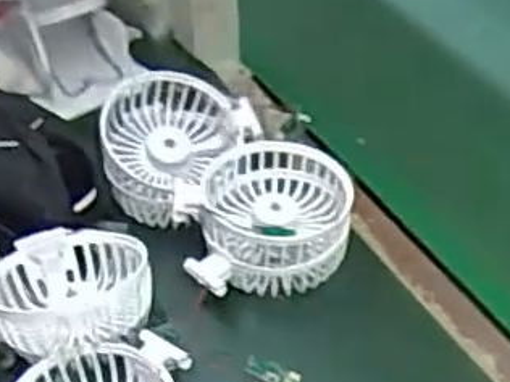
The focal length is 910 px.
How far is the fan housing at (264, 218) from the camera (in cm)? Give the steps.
Opposite edges: (174, 211), (352, 211)
Real size ≈ 11.0 cm
Apparent size = 352 − 174 = 178 px
Depth = focal length × real size / apparent size = 910 × 11.0 / 178 = 56.2 cm
